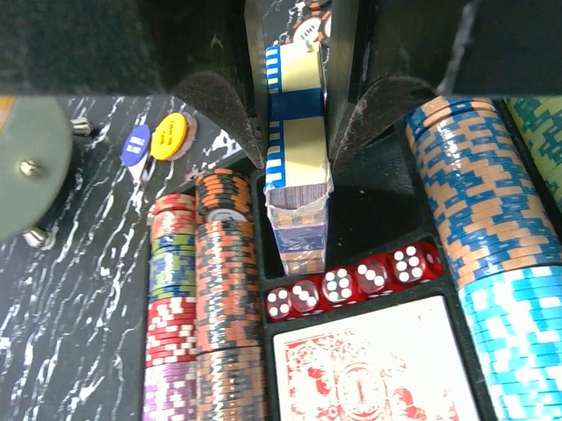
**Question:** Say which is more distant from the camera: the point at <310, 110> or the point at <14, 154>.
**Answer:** point at <14, 154>

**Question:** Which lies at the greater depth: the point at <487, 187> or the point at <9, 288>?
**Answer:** point at <9, 288>

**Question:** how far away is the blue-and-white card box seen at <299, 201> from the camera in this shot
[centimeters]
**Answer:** 12.3

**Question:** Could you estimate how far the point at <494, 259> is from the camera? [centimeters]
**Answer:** 12.8

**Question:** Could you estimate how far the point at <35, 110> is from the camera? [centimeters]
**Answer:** 43.9

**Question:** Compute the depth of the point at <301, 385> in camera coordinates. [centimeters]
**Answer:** 18.2

